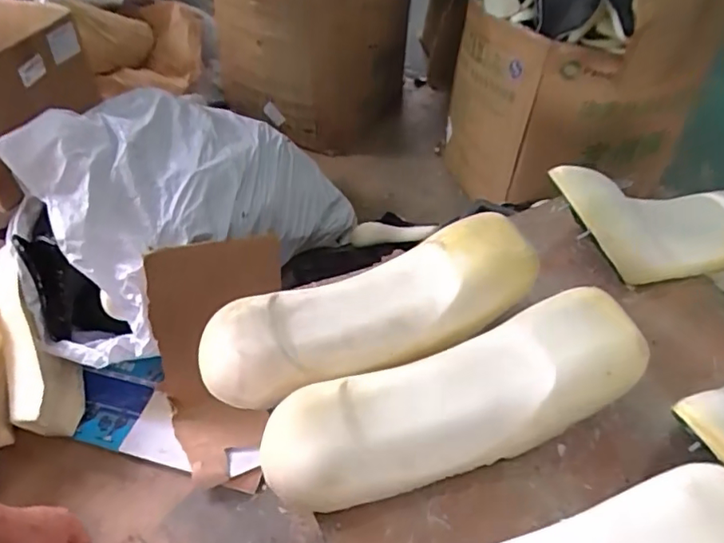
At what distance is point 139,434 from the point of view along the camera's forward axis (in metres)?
1.26

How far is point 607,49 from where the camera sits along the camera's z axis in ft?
4.31

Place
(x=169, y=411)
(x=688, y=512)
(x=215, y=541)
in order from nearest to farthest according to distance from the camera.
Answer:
(x=688, y=512) → (x=215, y=541) → (x=169, y=411)

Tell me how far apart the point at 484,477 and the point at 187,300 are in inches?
31.80

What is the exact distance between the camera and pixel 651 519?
1.938 feet

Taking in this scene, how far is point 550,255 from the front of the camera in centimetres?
102.6

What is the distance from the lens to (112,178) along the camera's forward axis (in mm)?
1250

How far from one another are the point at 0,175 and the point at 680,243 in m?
1.45

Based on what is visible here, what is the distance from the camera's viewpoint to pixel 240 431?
48.58 inches

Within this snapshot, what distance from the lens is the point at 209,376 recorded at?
78.4 cm

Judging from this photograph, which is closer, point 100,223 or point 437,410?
point 437,410

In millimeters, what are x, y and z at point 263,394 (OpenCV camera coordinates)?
(-138, 170, 772)

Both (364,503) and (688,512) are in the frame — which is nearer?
(688,512)

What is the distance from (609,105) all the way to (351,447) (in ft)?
3.61

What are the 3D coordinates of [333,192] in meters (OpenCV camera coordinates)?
(-0.085, -0.233, 1.639)

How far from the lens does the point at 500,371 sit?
0.73 metres

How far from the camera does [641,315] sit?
949mm

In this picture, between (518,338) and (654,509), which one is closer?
(654,509)

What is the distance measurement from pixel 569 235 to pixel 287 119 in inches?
53.91

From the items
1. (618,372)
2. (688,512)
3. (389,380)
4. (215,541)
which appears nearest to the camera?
(688,512)

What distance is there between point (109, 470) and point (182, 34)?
1737 mm

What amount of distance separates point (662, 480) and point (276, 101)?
1.79 m

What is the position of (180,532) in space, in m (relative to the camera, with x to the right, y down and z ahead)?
(-0.369, 0.528, 1.124)
